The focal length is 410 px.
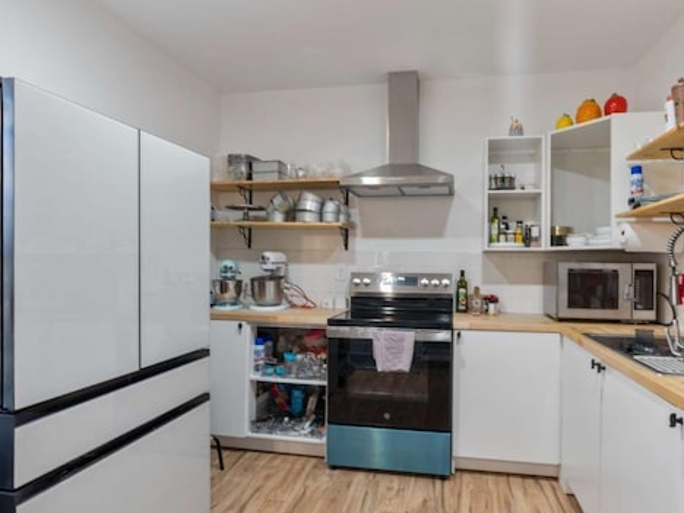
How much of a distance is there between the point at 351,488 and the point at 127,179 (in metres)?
1.81

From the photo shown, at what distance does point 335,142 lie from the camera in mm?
3020

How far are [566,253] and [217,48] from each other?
2.51m

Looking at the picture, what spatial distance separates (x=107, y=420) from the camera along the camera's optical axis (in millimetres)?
1366

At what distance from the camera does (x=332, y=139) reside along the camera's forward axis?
3.03m

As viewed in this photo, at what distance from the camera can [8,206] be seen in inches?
44.4

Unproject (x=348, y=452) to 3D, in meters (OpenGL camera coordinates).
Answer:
(0.05, -1.13, -2.30)

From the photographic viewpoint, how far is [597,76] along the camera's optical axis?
252 centimetres

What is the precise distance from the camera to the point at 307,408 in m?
2.73

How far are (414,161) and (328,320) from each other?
1.20 m

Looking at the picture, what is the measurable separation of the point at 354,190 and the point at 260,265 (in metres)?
0.85

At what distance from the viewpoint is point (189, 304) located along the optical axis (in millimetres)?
1745

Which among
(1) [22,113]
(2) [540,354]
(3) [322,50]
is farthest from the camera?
(3) [322,50]

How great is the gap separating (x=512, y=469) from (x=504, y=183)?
170cm

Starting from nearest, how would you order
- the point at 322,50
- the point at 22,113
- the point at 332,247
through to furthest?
1. the point at 22,113
2. the point at 322,50
3. the point at 332,247

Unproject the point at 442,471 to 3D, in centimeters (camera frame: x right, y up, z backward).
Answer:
(56, -119, -215)

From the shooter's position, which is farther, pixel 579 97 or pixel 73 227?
pixel 579 97

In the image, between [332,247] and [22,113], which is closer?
[22,113]

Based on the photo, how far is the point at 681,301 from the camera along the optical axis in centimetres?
169

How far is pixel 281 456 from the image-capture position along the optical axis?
2.54 m

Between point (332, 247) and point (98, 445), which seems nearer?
point (98, 445)

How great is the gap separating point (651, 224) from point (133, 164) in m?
2.27

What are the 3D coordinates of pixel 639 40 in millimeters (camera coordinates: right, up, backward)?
(1683, 1220, -2157)
